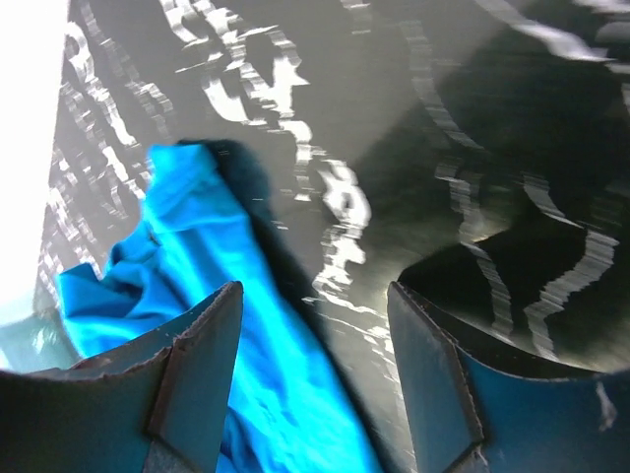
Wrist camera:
The distance from the fingertips to the cloth at pixel x=291, y=421 is 11 cm.
